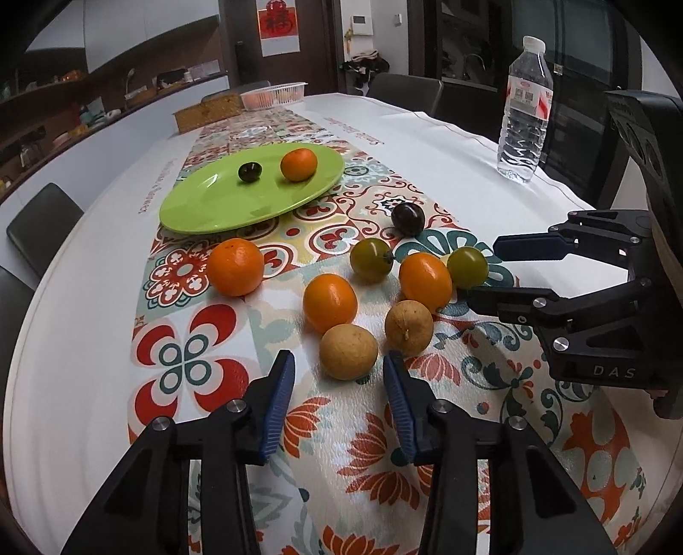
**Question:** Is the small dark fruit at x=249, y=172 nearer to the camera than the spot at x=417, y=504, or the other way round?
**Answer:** The spot at x=417, y=504.

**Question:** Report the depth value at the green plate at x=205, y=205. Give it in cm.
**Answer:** 25.8 cm.

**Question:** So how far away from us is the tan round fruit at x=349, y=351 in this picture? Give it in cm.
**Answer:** 11.7 cm.

